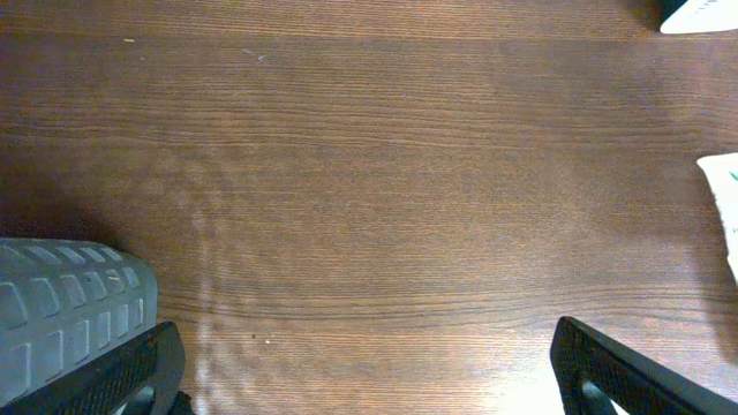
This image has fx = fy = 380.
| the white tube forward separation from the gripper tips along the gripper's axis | 26.9 cm |
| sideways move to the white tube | Right by 33.7 cm |
